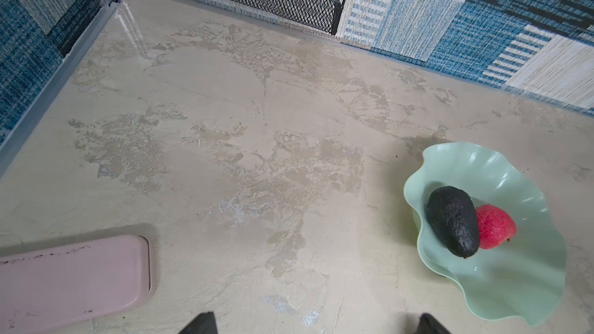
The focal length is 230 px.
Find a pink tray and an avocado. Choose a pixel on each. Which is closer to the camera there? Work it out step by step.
Pink tray: at (67, 285), depth ≈ 20.7 cm
Avocado: at (451, 214), depth ≈ 30.7 cm
Compare the depths: 20.7 < 30.7
Closer: pink tray
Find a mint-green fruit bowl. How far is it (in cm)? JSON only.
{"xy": [510, 279], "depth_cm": 31.4}
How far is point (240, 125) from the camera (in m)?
0.344
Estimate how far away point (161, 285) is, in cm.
24.8
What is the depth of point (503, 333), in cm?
30.9
